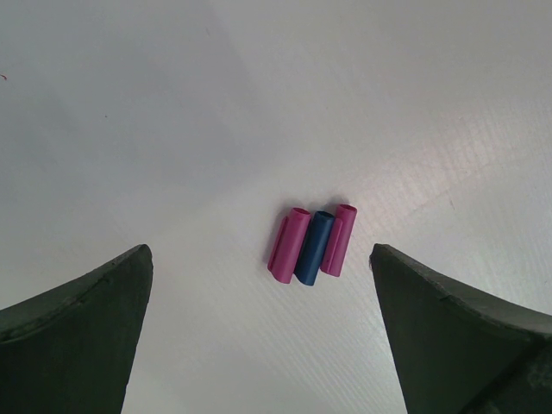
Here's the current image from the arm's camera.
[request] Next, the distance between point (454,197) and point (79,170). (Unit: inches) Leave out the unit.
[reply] 8.0
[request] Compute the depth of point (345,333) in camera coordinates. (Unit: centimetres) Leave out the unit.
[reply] 23.8
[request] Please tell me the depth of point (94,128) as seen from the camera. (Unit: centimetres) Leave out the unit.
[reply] 17.1
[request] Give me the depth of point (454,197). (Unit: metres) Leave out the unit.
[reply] 0.219
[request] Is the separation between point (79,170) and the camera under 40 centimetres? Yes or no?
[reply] Yes.
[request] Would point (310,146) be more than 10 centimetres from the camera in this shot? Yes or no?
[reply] Yes.
